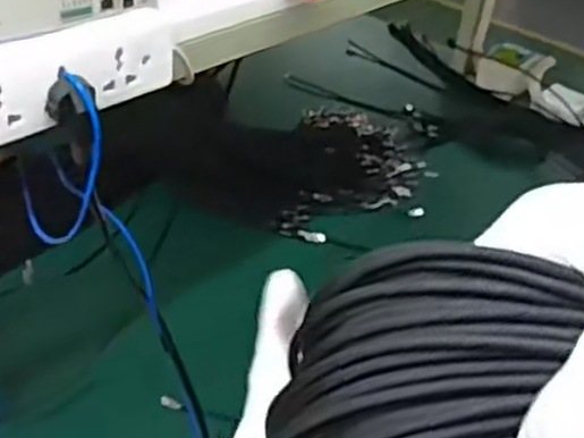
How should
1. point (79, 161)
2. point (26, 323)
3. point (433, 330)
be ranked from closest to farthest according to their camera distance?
1. point (433, 330)
2. point (79, 161)
3. point (26, 323)

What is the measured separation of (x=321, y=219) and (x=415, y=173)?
19.6 cm

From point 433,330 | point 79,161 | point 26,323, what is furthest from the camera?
point 26,323

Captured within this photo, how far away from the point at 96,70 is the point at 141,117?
2.158ft

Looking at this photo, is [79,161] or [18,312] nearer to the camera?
[79,161]

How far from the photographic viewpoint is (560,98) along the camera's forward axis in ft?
5.12

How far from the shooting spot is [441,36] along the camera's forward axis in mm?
1783

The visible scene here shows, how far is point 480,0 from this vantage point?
1592 mm

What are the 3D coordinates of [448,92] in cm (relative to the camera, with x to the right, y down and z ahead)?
(30.3, -24.9, 160.0)

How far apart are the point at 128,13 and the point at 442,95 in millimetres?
1095

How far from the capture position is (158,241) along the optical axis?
912 millimetres

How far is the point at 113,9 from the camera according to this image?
571mm

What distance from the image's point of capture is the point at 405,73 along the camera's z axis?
5.428 ft

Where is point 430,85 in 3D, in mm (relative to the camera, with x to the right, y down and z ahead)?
(271, -265, 1618)

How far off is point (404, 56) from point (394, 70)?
81 mm

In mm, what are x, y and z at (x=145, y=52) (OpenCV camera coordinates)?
(-100, -114, 548)

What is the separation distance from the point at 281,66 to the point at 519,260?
1414 mm

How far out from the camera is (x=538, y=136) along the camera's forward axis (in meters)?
1.48

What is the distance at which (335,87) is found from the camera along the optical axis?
63.18 inches

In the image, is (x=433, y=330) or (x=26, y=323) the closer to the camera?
(x=433, y=330)

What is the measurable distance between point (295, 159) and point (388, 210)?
6.45 inches

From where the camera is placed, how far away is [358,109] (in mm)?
1495
